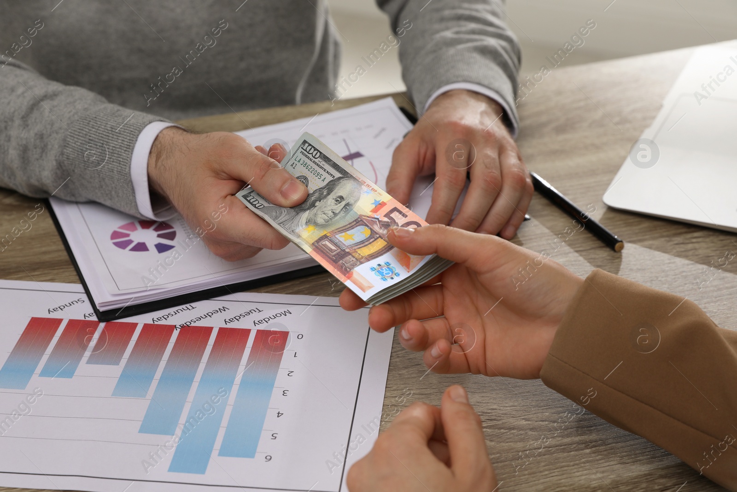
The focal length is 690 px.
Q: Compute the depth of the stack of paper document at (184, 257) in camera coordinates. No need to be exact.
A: In camera coordinates, the stack of paper document at (184, 257) has a depth of 58 cm.
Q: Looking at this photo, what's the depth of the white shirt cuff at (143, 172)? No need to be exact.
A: The photo places the white shirt cuff at (143, 172) at a depth of 60 cm.
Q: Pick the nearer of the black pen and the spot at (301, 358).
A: Looking at the black pen and the spot at (301, 358), what sits nearer the lens is the spot at (301, 358).
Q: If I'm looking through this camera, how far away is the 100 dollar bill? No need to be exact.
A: Along the camera's viewing axis, the 100 dollar bill is 55 cm out.
